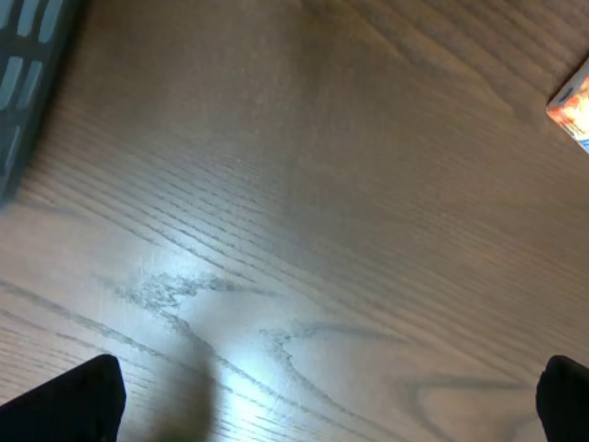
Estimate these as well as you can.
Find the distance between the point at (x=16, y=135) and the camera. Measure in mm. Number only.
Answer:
249
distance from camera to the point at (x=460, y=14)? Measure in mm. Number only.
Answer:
276
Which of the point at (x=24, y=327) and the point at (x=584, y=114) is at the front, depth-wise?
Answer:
point at (x=584, y=114)
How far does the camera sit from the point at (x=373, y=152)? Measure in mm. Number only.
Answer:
293
